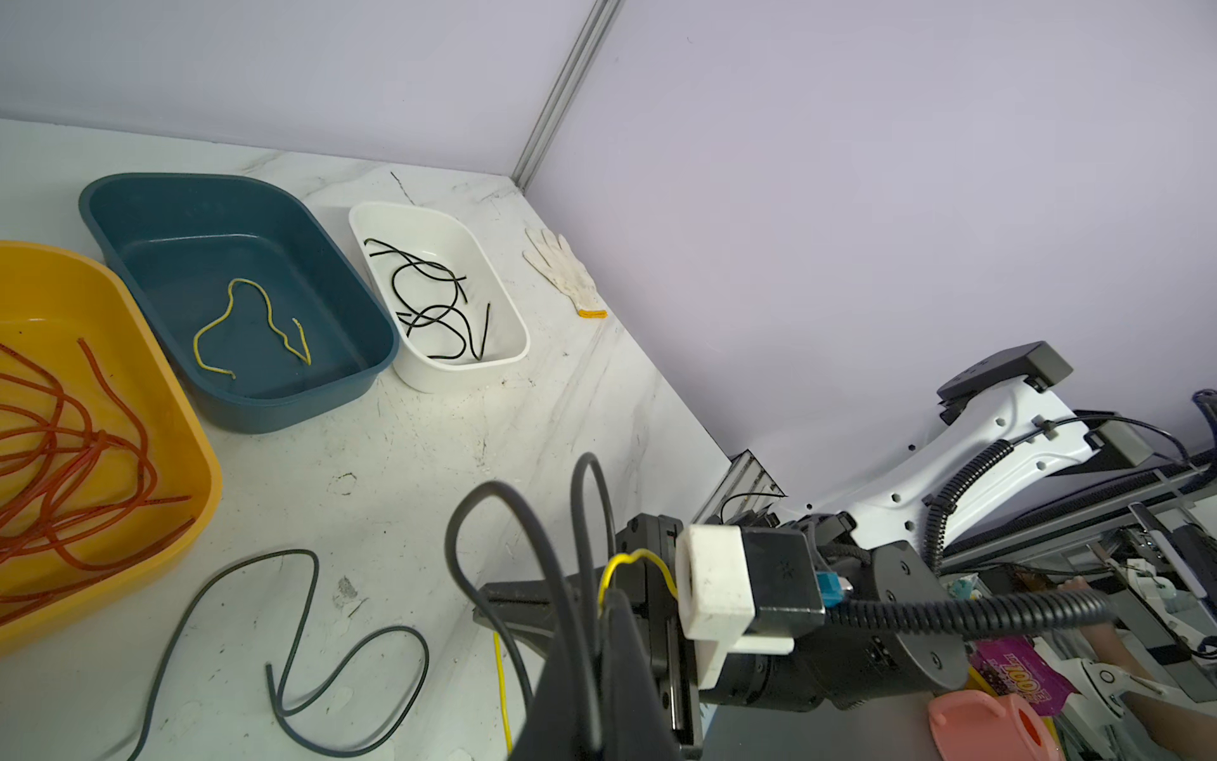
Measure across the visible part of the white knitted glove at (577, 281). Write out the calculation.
Actual size ≈ 21.3 cm
Edge pixels: (527, 229), (607, 313)
Size in pixels = √((607 - 527)² + (313 - 229)²) = 116 px
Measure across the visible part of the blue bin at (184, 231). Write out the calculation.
Actual size ≈ 18.4 cm
Edge pixels: (156, 334), (321, 228)
Size in pixels = √((321 - 156)² + (334 - 228)²) = 196 px
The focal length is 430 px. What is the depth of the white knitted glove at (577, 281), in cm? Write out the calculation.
Depth = focal length × actual size / size in pixels = 430 × 21.3 / 116 = 79.0 cm
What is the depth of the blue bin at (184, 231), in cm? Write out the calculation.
Depth = focal length × actual size / size in pixels = 430 × 18.4 / 196 = 40.4 cm
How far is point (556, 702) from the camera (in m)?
0.065
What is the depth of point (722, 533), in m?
0.160
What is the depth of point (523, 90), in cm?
79.7
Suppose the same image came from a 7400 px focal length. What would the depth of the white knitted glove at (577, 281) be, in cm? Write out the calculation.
Depth = focal length × actual size / size in pixels = 7400 × 21.3 / 116 = 1358.8 cm
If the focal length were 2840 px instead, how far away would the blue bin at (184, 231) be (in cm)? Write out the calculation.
Depth = focal length × actual size / size in pixels = 2840 × 18.4 / 196 = 266.6 cm
